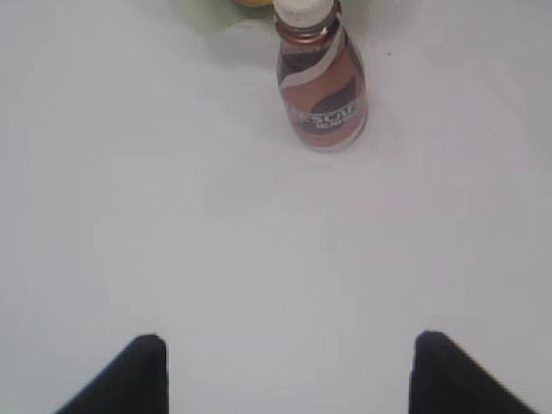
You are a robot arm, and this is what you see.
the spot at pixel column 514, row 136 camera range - 456 millimetres
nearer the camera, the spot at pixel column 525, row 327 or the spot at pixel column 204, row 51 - The spot at pixel column 525, row 327
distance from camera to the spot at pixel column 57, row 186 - 510 millimetres
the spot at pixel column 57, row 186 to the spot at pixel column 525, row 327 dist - 361 millimetres
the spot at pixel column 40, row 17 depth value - 560 millimetres
